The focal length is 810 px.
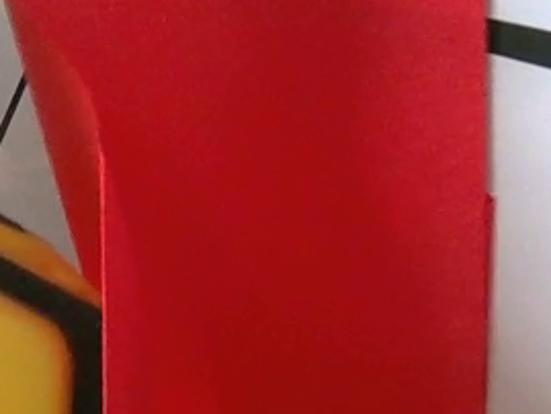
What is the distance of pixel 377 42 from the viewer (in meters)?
0.113

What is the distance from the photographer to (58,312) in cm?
8.3

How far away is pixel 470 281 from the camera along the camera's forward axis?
0.095m

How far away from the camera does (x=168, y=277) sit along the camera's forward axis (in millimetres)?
119

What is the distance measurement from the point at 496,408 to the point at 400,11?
5.3cm

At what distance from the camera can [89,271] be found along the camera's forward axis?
14.4 centimetres

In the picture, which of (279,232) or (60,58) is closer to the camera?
(279,232)

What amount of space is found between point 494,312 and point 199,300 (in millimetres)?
41

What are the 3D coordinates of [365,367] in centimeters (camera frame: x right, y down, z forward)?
(1.1, 1.9, 9.8)

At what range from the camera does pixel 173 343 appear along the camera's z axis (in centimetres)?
11.4

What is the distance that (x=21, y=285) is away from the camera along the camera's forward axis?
84 mm

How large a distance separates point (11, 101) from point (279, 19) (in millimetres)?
82

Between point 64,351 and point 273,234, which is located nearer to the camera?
point 64,351

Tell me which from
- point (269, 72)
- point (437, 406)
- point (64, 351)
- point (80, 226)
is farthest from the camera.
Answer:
point (80, 226)

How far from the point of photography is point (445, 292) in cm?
9.6

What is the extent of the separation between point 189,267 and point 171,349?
0.48 inches

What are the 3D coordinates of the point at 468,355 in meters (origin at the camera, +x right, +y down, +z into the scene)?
(0.021, 0.017, 0.092)

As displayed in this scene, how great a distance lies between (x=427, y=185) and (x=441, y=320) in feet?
0.055

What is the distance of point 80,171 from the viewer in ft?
0.494

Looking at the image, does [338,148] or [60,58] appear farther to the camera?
[60,58]

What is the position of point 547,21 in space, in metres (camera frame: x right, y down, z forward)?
(0.030, -0.021, 0.100)

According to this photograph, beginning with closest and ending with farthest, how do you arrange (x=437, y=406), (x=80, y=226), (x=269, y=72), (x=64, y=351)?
(x=64, y=351) < (x=437, y=406) < (x=269, y=72) < (x=80, y=226)
